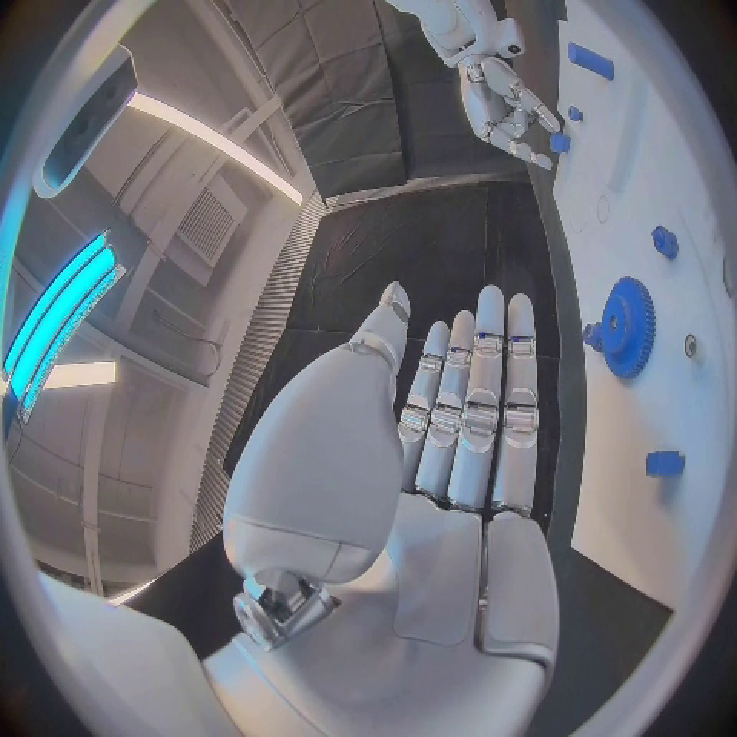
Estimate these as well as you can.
Estimate how far from the lens the spot at (280, 277) is.
140.4cm.

What's the length of the vector from the spot at (392, 274) to the spot at (530, 254)?
59.8cm.

Between the spot at (241, 238) and the spot at (240, 274), what's the distance?
41.5cm.

